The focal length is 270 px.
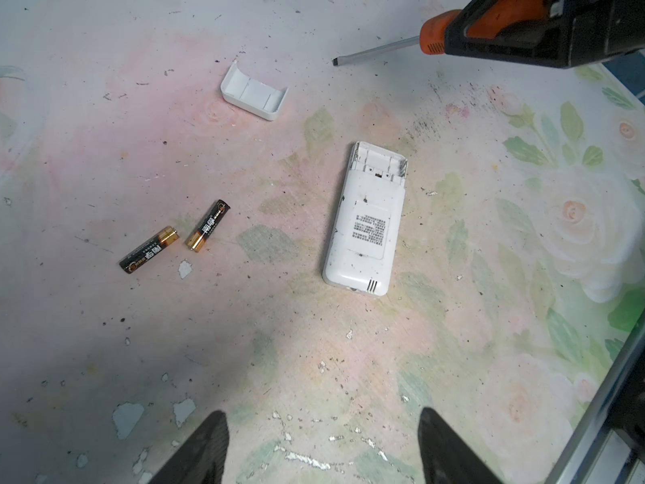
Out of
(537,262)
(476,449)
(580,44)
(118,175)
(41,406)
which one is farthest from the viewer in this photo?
(537,262)

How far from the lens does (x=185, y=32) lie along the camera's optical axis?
278 mm

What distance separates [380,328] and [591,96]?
0.388m

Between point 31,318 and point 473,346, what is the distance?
0.338 metres

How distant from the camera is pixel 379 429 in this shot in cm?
19.6

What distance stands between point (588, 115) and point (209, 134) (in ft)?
1.413

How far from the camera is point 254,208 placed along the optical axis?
234 mm

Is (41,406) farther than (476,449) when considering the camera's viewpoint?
No

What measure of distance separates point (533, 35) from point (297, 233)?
7.26 inches

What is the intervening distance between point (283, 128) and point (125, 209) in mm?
148

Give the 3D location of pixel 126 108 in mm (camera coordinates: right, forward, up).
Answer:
(-170, 244, 108)

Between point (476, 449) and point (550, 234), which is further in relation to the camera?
point (550, 234)

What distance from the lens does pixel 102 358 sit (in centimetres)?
18.2

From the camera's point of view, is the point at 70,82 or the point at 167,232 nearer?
the point at 167,232

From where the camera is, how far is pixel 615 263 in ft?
0.920

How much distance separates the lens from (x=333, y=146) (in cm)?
26.6

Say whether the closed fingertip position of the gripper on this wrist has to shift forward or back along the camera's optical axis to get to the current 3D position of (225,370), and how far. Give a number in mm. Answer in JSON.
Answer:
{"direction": "forward", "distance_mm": 102}

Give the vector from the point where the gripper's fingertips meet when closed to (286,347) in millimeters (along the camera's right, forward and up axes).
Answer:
(-26, 114, -18)

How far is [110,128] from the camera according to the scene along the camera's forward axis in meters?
0.235

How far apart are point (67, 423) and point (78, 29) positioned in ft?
1.016

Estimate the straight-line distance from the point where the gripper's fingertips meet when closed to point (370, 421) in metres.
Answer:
0.133

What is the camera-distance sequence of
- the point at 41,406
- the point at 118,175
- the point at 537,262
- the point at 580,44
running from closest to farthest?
1. the point at 580,44
2. the point at 41,406
3. the point at 118,175
4. the point at 537,262

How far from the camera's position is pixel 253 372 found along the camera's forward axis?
19.4 cm

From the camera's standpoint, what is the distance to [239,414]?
0.604ft

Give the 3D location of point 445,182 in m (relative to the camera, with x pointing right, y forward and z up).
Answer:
(0.122, 0.275, 0.053)

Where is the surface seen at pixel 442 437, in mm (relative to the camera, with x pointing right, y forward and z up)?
(34, 73, -51)

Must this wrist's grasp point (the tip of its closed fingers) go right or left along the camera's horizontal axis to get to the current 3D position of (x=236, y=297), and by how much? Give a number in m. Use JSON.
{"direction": "left", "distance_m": 0.065}
